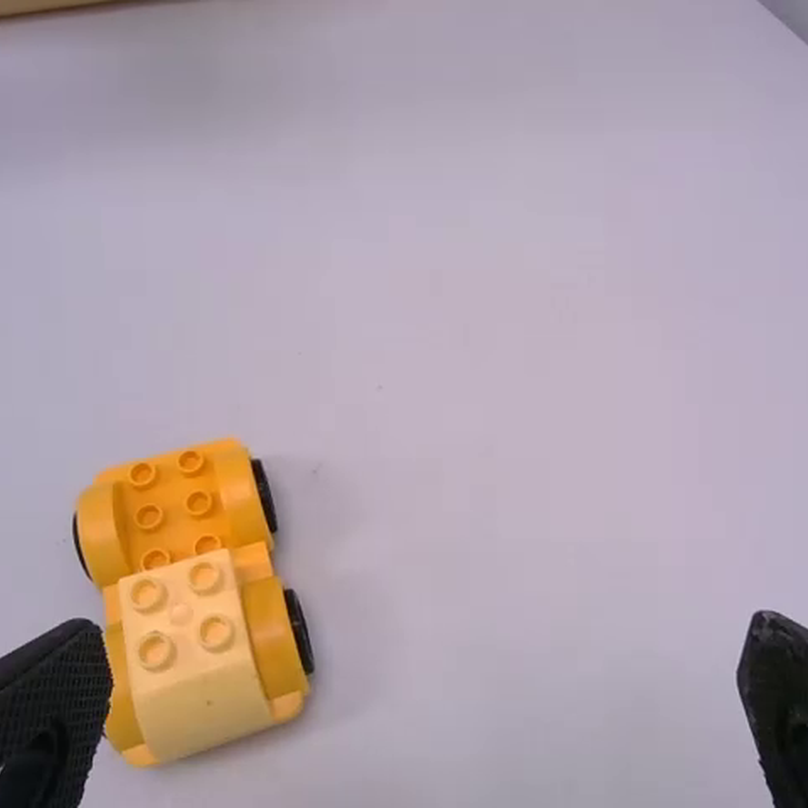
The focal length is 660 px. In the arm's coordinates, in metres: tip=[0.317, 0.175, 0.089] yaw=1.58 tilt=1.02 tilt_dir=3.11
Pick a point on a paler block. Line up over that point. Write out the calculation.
Paler block: at (192, 653)
Where the gripper would land: (397, 749)
Gap right in the picture ~ -0.057 m
Gap up in the picture ~ 0.019 m
Picture right, in the arm's axes = (cos(yaw), sin(yaw)) = (cos(1.58), sin(1.58)) = (-0.009, 1.000)
Picture up, in the arm's axes = (-sin(yaw), cos(yaw)) = (-1.000, -0.009)
Move = gap right * picture right + gap up * picture up = -0.057 * (-0.009, 1.000) + 0.019 * (-1.000, -0.009) = (-0.018, -0.057) m
New position = tip + move = (0.317, 0.175) + (-0.018, -0.057) = (0.299, 0.118) m
Distance to move = sqrt((-0.018)**2 + (-0.057)**2) = 0.060 m
Already lined up (within 0.02 m)? 0.060 >= 0.02, so no
